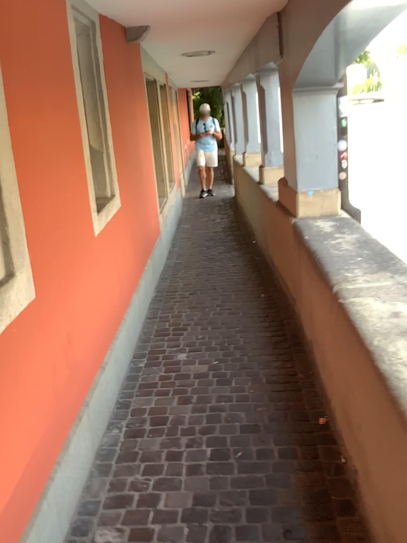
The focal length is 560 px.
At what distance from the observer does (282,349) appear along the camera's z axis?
11.4 feet

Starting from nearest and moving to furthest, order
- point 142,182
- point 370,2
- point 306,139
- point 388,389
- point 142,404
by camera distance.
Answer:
point 388,389 < point 370,2 < point 142,404 < point 306,139 < point 142,182

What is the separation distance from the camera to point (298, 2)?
2.98 m

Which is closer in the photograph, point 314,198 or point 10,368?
point 10,368

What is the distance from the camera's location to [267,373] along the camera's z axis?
3.18 metres

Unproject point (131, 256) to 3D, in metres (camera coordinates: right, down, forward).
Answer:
(-0.51, -0.11, 3.98)

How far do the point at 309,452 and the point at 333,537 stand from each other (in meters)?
0.51

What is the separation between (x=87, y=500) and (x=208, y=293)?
102 inches

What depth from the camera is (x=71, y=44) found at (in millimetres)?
2554

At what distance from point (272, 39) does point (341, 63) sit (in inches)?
57.3

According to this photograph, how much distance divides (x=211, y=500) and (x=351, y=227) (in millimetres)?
1924

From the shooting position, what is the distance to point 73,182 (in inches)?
98.1

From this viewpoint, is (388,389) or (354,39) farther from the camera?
(354,39)

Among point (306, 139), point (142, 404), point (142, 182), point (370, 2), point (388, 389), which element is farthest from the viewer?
point (142, 182)

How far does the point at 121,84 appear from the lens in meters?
4.05

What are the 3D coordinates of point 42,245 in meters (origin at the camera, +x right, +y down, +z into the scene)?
(-0.58, -0.09, 2.02)

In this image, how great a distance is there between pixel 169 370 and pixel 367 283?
136 cm

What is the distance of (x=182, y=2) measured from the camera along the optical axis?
10.6ft

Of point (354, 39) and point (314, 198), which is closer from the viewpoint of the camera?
point (354, 39)

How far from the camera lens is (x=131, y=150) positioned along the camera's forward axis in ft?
14.0

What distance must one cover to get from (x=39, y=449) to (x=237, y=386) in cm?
140

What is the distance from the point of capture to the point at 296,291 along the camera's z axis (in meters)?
3.81

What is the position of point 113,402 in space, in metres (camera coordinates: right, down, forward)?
(-0.46, 0.67, 2.85)
